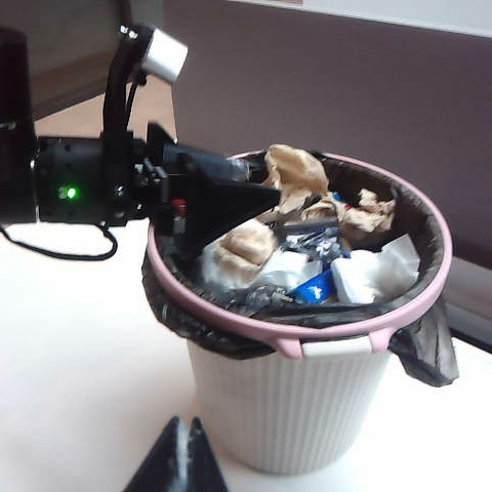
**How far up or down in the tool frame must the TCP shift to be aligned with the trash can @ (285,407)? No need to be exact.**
down 9in

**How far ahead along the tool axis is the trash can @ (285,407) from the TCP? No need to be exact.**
about 8in

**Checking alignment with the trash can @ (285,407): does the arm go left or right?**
right

